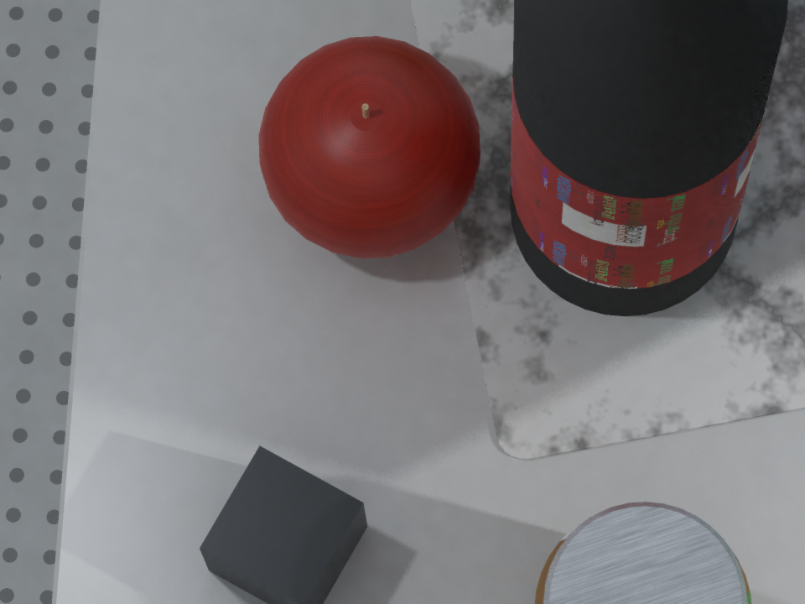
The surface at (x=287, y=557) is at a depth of 1.26 metres.
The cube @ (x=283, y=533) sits 1.26 metres from the camera.
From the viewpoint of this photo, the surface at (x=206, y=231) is 1.34 metres away.
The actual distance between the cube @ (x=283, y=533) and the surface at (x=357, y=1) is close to 0.23 metres.
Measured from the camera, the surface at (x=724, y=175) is 1.19 metres away.
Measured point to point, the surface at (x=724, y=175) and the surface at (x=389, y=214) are 0.15 metres apart.
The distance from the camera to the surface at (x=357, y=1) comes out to 1.36 metres.
